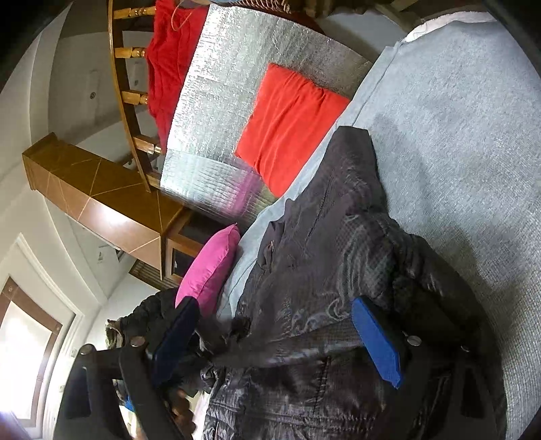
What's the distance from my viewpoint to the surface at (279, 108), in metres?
0.548 metres
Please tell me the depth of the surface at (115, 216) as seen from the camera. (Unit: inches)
36.1 inches
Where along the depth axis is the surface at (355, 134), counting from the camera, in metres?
0.209 metres
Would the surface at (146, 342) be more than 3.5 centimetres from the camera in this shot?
yep
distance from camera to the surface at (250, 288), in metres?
0.444 metres
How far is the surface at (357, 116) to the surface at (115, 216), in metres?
1.203 metres
